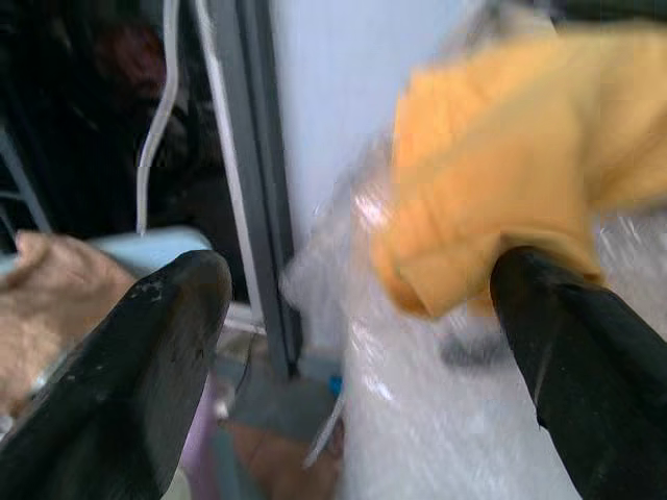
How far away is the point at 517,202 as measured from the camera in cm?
9.5

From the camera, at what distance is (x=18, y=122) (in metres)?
0.969

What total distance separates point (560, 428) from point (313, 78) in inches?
28.87

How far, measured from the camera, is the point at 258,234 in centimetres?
87.5

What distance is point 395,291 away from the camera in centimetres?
10.1

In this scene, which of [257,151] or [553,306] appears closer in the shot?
[553,306]

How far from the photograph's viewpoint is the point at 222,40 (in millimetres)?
681

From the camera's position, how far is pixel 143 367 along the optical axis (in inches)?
2.37

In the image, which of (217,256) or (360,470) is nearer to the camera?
(217,256)

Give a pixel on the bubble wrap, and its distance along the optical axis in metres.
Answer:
(438, 418), 0.209 metres

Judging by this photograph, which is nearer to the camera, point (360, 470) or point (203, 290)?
point (203, 290)

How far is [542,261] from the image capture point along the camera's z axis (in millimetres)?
85

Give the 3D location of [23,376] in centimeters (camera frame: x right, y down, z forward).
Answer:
(-25.6, 10.2, 34.0)

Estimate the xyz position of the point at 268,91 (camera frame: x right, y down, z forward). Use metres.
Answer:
(-0.119, -0.276, 0.721)

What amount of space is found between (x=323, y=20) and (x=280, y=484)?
0.888m

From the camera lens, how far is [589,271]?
88 mm

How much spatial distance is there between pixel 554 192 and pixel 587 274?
0.021m
